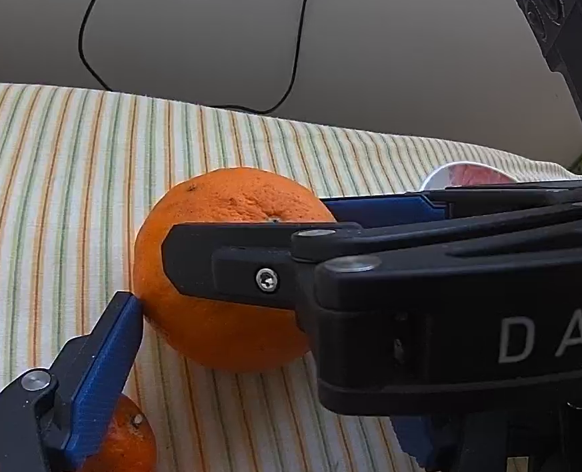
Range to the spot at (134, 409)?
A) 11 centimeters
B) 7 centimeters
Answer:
A
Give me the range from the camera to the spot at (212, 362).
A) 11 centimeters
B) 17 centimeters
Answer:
A
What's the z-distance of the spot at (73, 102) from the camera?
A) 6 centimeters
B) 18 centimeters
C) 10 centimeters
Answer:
B
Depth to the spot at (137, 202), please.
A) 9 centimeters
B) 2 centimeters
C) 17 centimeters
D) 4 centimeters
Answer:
C
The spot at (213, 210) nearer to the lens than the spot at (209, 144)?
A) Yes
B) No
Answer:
A
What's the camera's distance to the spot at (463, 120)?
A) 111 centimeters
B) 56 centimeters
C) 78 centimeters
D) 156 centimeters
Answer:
B
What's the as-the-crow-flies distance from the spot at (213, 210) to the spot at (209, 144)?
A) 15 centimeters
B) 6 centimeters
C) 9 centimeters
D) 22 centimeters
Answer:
C
